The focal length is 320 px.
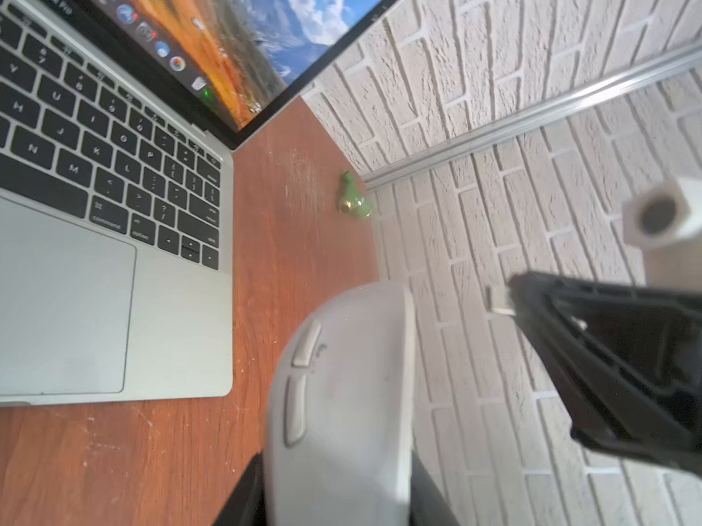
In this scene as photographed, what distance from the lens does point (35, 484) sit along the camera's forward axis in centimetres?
13.7

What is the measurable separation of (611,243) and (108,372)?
729mm

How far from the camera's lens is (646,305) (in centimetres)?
16.2

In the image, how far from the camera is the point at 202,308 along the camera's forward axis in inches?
9.55

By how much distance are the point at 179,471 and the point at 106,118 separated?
22.3 cm

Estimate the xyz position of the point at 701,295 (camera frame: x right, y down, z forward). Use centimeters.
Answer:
(16.9, 1.5, 16.5)

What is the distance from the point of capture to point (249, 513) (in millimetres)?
70

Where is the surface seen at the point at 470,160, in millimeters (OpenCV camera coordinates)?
(264, -212, 753)

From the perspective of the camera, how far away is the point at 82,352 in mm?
164

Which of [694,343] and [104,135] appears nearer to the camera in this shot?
[694,343]

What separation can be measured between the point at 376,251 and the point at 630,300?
0.626 metres

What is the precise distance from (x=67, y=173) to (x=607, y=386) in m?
0.293

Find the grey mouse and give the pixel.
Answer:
[344,391]

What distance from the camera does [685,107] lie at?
60.5 centimetres

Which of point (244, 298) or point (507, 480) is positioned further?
point (507, 480)

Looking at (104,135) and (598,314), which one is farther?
(104,135)

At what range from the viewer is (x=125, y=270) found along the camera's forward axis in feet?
0.646

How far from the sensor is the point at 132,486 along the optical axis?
17.3 cm
